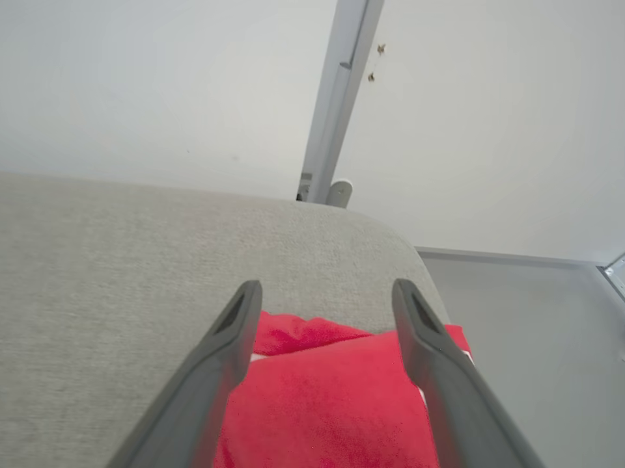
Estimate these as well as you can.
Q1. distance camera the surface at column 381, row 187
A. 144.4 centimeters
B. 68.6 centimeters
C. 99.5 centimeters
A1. B

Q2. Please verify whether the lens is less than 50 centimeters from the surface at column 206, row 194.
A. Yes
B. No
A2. A

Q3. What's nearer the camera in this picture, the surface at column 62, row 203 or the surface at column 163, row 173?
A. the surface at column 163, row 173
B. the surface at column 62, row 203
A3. B

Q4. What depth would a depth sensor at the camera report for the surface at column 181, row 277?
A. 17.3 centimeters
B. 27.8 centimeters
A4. B

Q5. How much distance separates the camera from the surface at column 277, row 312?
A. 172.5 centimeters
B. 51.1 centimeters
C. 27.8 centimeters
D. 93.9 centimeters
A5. C

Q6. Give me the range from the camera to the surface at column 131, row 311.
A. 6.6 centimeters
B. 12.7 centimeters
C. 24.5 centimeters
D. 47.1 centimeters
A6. C

